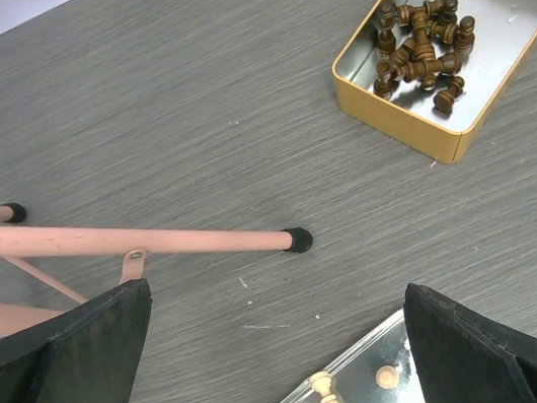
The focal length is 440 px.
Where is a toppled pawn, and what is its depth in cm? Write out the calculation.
Pixel: (446, 97)
Endpoints: (438, 111), (458, 77)
Size in pixels = sqrt((458 - 438)**2 + (111 - 77)**2) = 39 px
True size ~ 3.1 cm
Distance = focal length * true size / size in pixels = 440 * 3.1 / 39 = 35.0 cm
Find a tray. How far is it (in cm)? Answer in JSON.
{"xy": [512, 14], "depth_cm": 36.3}
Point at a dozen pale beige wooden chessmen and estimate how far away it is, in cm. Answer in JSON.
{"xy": [320, 379], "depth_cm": 31.1}
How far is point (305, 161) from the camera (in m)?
0.374
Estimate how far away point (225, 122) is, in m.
0.401
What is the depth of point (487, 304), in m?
0.315
